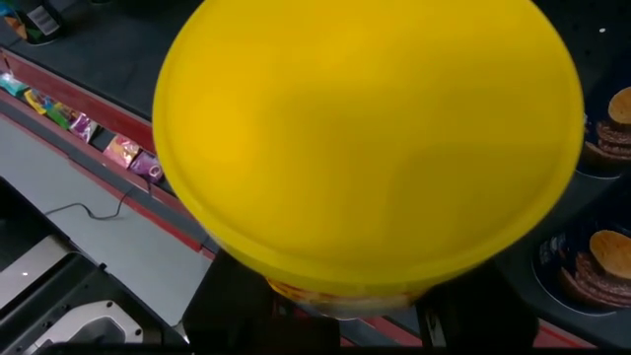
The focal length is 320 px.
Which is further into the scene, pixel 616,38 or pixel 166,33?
pixel 166,33
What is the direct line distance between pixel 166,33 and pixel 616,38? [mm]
570
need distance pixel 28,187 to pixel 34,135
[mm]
282
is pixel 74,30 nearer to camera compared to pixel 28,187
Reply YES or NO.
YES
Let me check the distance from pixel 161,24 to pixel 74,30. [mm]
149
